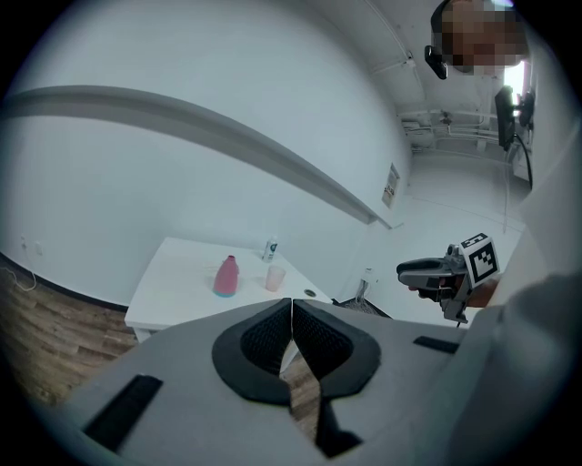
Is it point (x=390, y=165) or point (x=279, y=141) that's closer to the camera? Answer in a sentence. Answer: That would be point (x=279, y=141).
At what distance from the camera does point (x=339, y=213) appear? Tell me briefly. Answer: Close to 1.45m.
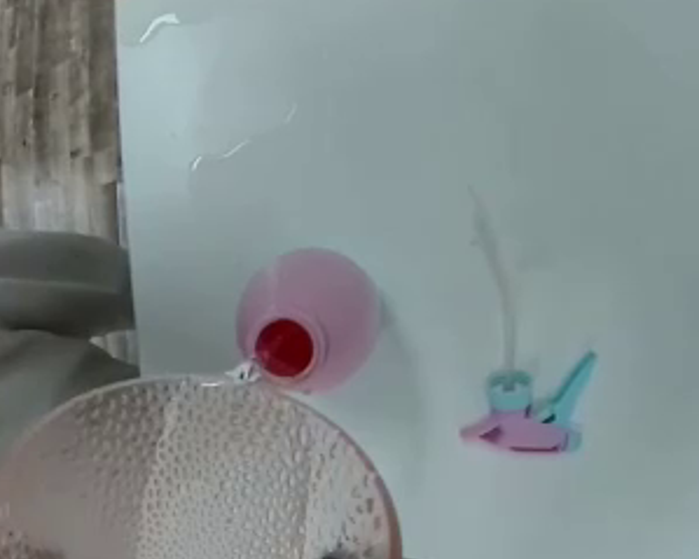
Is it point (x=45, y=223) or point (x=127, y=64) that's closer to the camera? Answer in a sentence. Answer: That would be point (x=127, y=64).
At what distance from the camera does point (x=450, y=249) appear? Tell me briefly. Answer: Close to 0.27m.
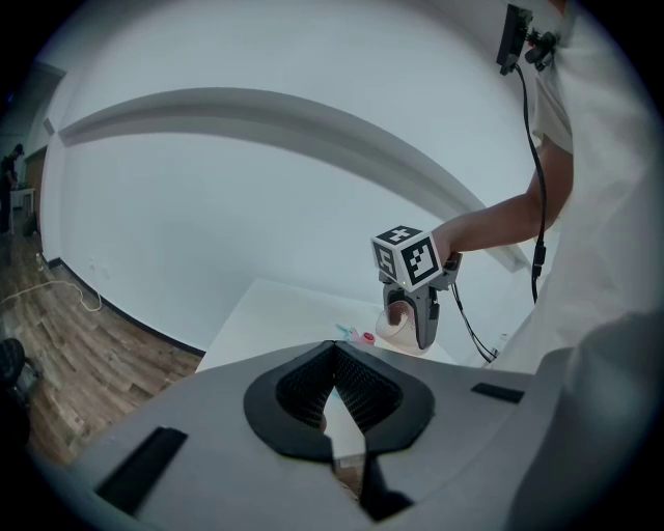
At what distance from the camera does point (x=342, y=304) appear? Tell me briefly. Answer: Close to 0.71m.
